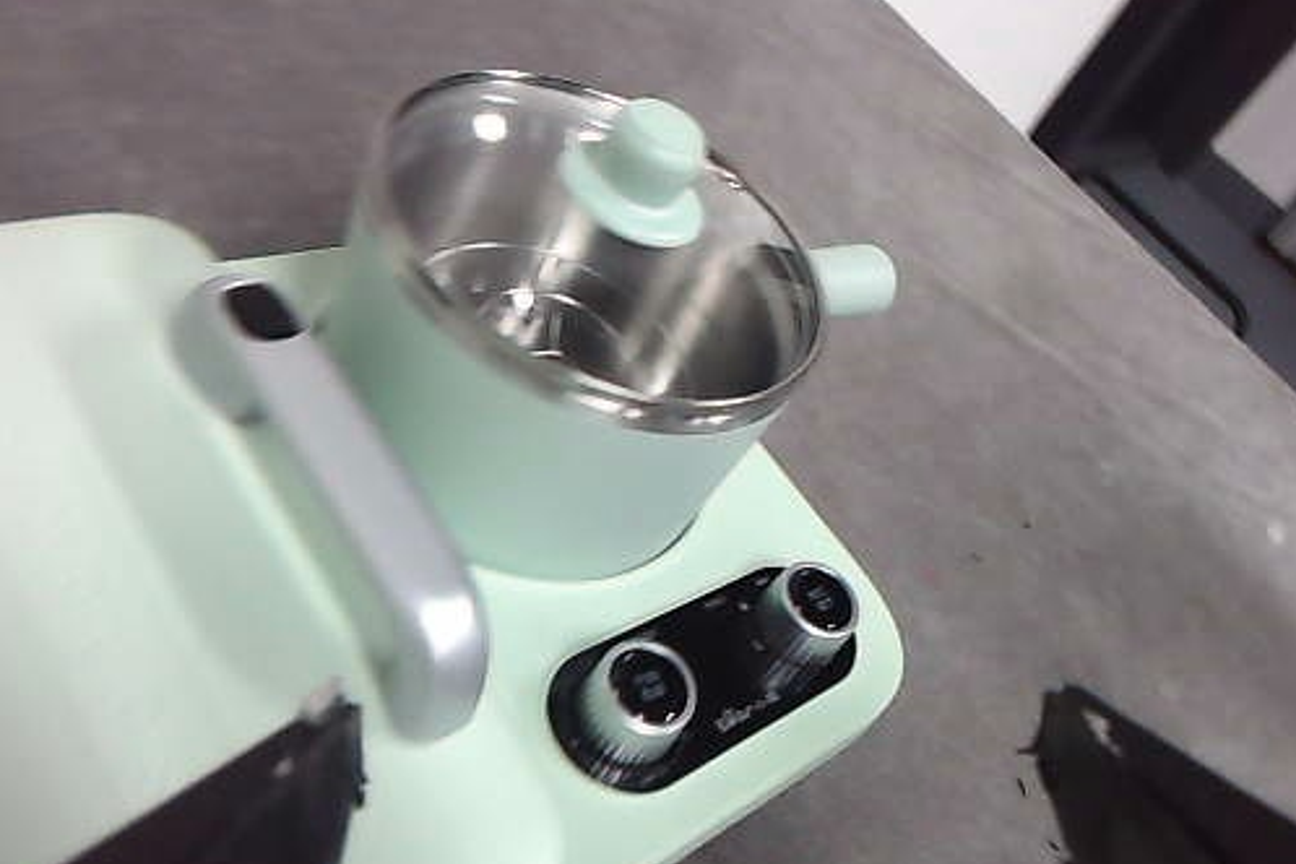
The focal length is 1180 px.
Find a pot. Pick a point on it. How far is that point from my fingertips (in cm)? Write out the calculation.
Where the fingertips would meet: at (713, 730), depth ≈ 12.3 cm
Pot: at (589, 230), depth ≈ 39.0 cm
Ahead = object depth - fingertip depth = 39.0 - 12.3 = 26.7 cm
Right of the fingertips ≈ -3.9 cm
Down from the fingertips ≈ -10.1 cm
Straight-line distance = √(ahead² + right² + down²) = √(26.7² + (-3.9)² + (-10.1)²) = 28.8 cm
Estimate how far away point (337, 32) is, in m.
0.649
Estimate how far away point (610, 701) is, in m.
0.354
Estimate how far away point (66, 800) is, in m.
0.259
